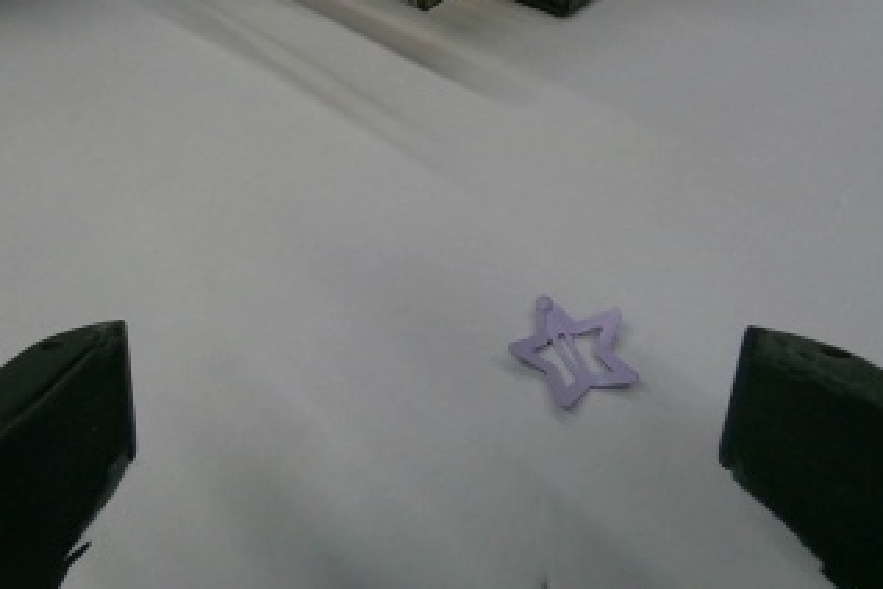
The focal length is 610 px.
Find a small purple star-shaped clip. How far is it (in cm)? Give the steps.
Location: (556, 329)
Edge pixels: (527, 364), (618, 328)
Apparent span = √((618 - 527)² + (364 - 328)²) = 98 px
True span ≈ 2.4 cm
Depth = focal length · true span / apparent span = 610 · 2.4 / 98 = 14.9 cm
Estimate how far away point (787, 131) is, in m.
0.182
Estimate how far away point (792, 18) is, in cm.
21.9
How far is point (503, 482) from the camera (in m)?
0.126
